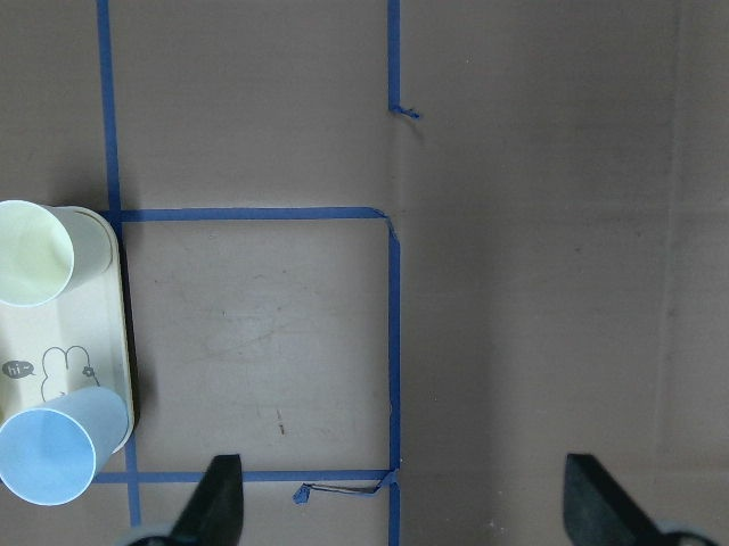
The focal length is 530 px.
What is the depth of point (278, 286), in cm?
46.0
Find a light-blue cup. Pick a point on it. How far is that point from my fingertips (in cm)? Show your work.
Where the fingertips would meet: at (408, 463), depth ≈ 16.0 cm
Light-blue cup: at (59, 443), depth ≈ 45.6 cm
Forward = object depth - fingertip depth = 45.6 - 16.0 = 29.6 cm
Right of the fingertips ≈ -28.1 cm
Down from the fingertips ≈ 9.0 cm
Straight-line distance = sqrt(forward^2 + right^2 + down^2) = sqrt(29.6^2 + (-28.1)^2 + 9.0^2) = 41.8 cm
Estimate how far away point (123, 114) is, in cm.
44.0
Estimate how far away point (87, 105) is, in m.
0.439
